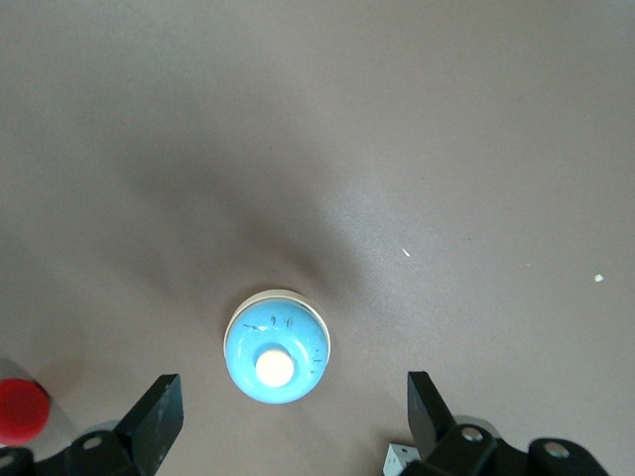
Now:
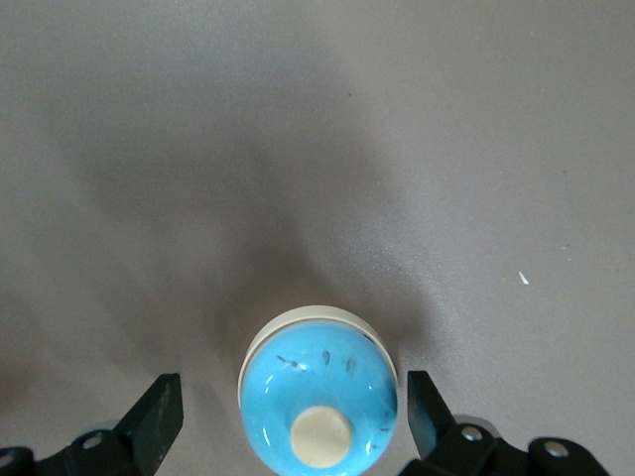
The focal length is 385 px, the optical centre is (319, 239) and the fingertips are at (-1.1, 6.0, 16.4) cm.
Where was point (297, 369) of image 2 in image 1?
[256, 331]
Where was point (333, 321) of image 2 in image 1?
[280, 298]
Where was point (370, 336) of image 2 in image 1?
[305, 305]
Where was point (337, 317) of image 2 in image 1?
[283, 296]
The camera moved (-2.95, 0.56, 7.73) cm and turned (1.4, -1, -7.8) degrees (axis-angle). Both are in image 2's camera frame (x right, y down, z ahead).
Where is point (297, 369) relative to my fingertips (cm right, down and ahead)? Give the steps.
In image 1: (256, 331)
Lens distortion: small
With the camera's turn undone = (256, 331) rotated by (-1.4, 1, 7.8) degrees = (250, 332)
Parallax in x = 250 - 297 = -47 px
Pixels from centre = 250 - 319 = -69 px
Depth = (focal length · move right - pixels from centre · move ahead) / parallax = (385 · (-2.95) - (-69) · 7.73) / (-47) = (-1135.75 - (-533.37)) / (-47) = -602.38 / (-47) = 12.8 cm
Right of the camera = (x - centre x) · depth / focal length = (297 - 319) · 12.8 / 385 = -0.7 cm
Down from the camera = (y - centre y) · depth / focal length = (369 - 239) · 12.8 / 385 = 4.3 cm
Offset = (right, down, depth) - fingertips = (-0.7, 4.3, 12.8) - (-1.1, 6.0, 16.4) = (0.4, -1.7, -3.6) cm
Is that point where the fingertips would close? no
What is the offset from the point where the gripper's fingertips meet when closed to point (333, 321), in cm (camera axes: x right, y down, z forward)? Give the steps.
In image 1: (280, 298)
Lens distortion: small
With the camera's turn undone = (280, 298) rotated by (-1.4, 1, 7.8) degrees = (278, 302)
Parallax in x = 278 - 333 = -55 px
Pixels from centre = 278 - 319 = -41 px
Depth = (focal length · move right - pixels from centre · move ahead) / parallax = (385 · (-2.95) - (-41) · 7.73) / (-55) = (-1135.75 - (-316.93)) / (-55) = -818.82 / (-55) = 14.9 cm
Right of the camera = (x - centre x) · depth / focal length = (333 - 319) · 14.9 / 385 = 0.5 cm
Down from the camera = (y - centre y) · depth / focal length = (321 - 239) · 14.9 / 385 = 3.2 cm
Offset = (right, down, depth) - fingertips = (0.5, 3.2, 14.9) - (-1.1, 6.0, 16.4) = (1.6, -2.8, -1.5) cm
Is that point where the fingertips would close? no
